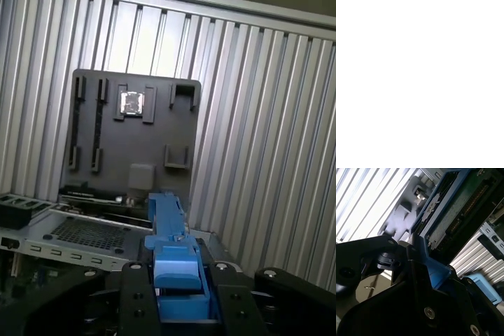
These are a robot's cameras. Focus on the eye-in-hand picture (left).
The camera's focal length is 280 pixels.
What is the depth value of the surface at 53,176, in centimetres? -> Estimated at 44.7 centimetres.
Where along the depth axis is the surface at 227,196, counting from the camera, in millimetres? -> The camera is 465 millimetres from the surface at 227,196.
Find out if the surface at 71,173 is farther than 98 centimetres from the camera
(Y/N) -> N
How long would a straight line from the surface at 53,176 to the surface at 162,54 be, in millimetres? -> About 266 millimetres apart.
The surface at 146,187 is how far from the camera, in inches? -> Looks like 12.3 inches.
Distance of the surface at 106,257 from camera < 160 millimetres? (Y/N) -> N
